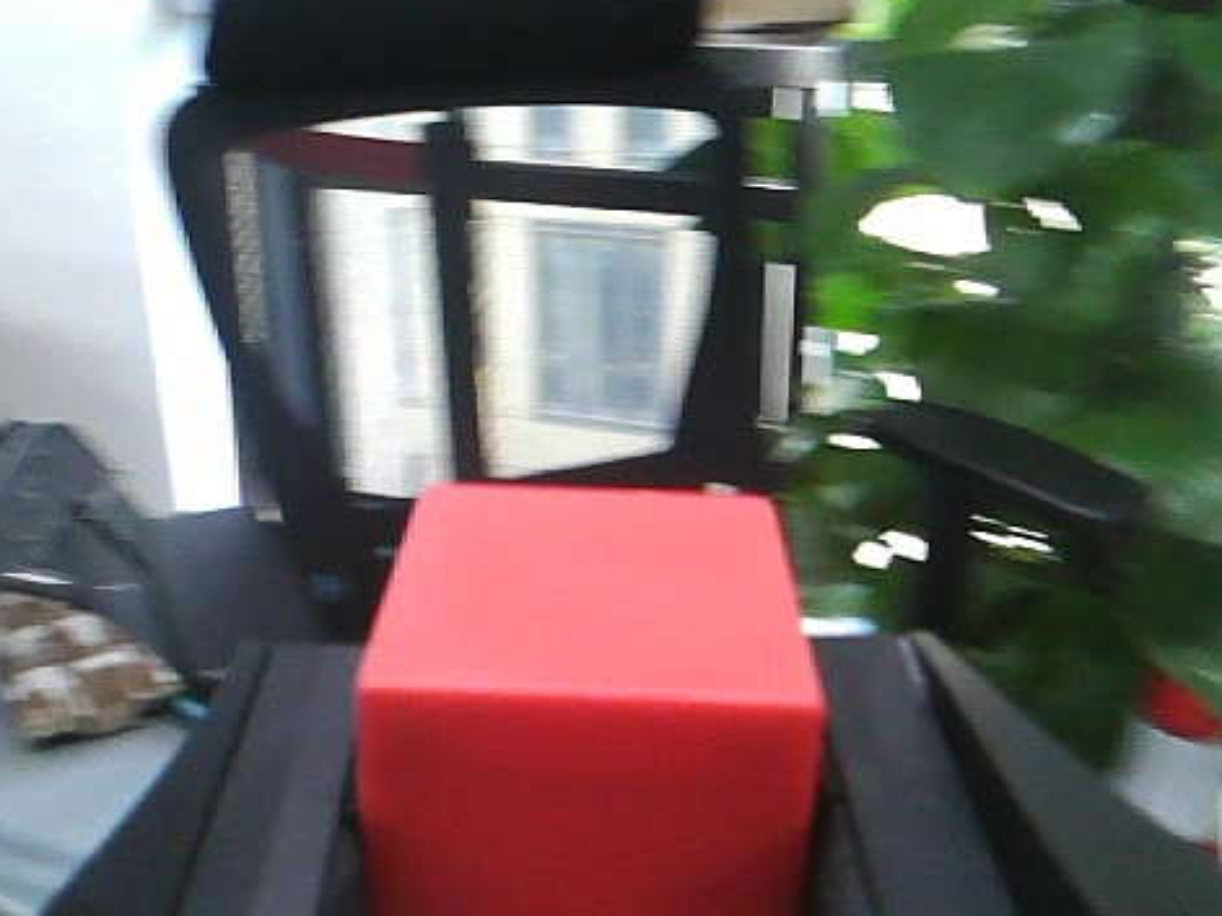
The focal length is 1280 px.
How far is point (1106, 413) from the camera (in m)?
0.977
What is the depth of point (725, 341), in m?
1.080
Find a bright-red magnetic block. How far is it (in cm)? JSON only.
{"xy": [590, 704], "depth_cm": 8.2}
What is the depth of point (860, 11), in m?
1.241
